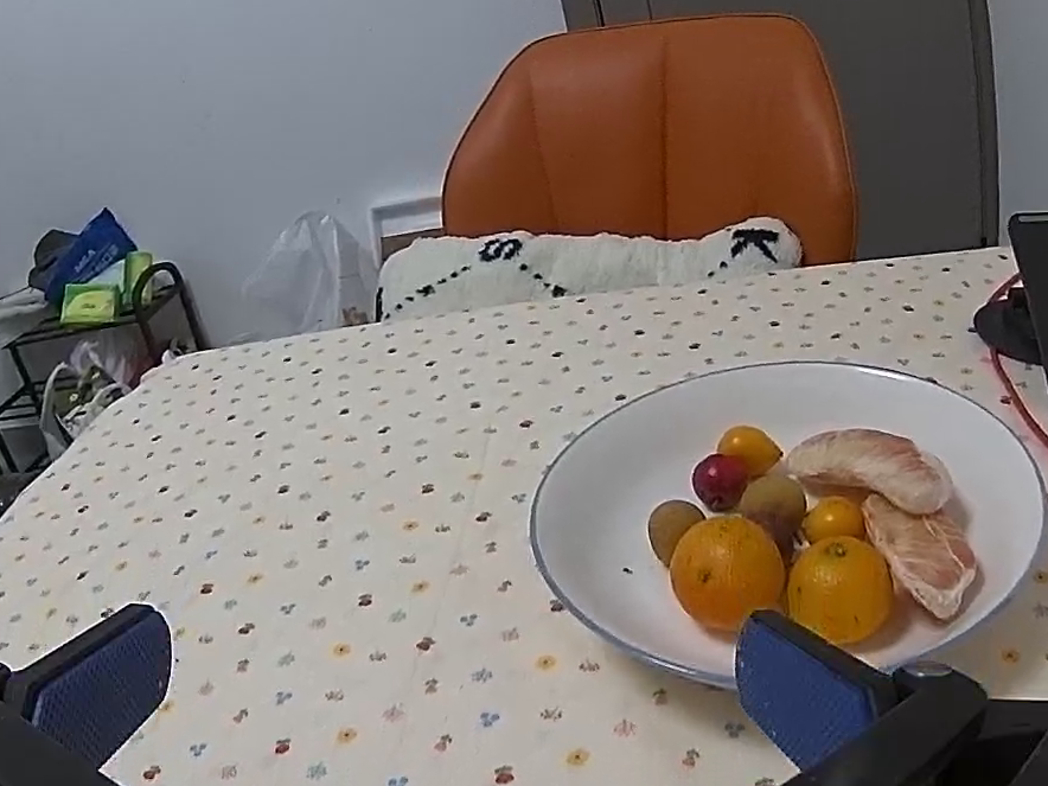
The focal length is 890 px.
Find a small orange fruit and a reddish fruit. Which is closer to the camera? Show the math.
Small orange fruit: at (729, 569), depth ≈ 29.5 cm
Reddish fruit: at (722, 478), depth ≈ 37.3 cm
Comparison: 29.5 < 37.3
Answer: small orange fruit
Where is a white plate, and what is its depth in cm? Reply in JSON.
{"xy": [637, 457], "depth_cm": 40.0}
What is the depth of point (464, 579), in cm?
39.0
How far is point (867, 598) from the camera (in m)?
0.276
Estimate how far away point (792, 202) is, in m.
0.780
